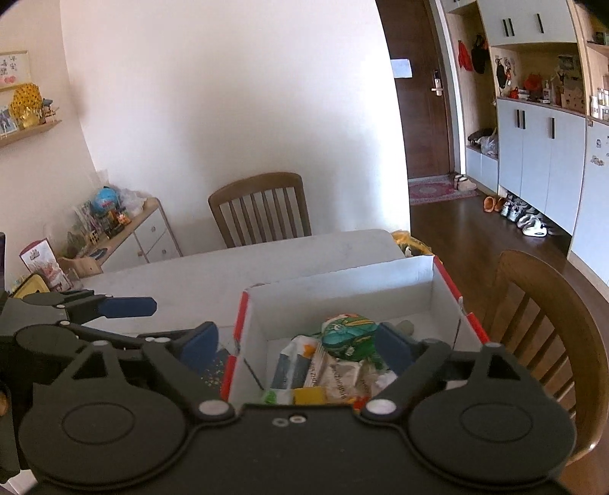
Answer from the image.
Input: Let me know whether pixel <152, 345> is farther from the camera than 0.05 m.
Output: yes
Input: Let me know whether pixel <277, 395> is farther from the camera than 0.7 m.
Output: no
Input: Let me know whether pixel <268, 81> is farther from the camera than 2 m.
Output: no
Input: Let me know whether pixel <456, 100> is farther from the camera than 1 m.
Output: yes
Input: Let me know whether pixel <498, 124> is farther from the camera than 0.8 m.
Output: yes
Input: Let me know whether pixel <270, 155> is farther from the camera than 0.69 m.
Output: yes
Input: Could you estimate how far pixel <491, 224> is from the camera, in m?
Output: about 1.85 m
